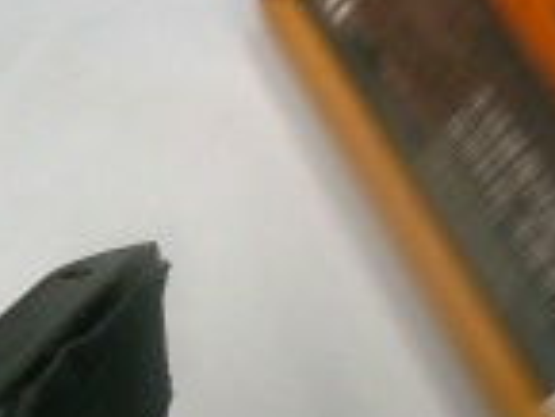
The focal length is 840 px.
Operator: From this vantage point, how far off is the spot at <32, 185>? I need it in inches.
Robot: 9.4 inches
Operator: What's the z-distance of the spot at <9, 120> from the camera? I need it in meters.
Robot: 0.249 meters
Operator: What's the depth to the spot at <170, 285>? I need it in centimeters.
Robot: 22.3 centimeters
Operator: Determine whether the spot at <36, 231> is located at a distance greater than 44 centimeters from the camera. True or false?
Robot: false
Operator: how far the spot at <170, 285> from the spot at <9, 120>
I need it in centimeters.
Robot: 7.0 centimeters
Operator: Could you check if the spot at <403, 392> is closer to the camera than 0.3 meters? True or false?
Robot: true
